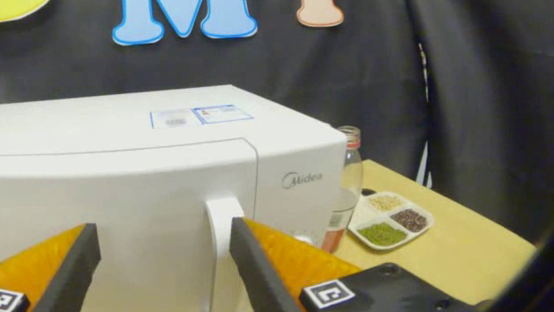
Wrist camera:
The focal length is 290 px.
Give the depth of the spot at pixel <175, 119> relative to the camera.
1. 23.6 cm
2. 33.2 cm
1
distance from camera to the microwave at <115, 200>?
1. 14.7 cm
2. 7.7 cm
1
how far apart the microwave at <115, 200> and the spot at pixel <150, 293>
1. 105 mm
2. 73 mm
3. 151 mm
1
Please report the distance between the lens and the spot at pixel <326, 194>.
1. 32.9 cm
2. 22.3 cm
2
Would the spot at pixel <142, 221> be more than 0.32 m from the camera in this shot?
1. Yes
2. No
2
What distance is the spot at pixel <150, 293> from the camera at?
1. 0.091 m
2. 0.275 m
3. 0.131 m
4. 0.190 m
4
